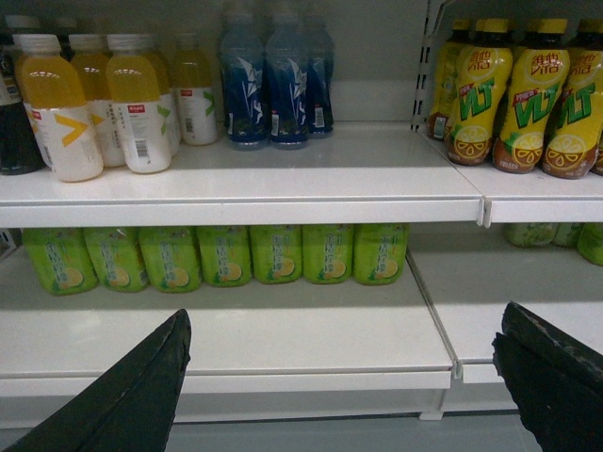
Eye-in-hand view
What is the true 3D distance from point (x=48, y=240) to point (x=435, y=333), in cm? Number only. 69.6
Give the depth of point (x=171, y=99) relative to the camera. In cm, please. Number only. 57.6
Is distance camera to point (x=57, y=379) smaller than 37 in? Yes
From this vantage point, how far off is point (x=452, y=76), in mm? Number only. 649
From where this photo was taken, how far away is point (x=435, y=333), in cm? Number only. 64.2
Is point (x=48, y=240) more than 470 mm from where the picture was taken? Yes
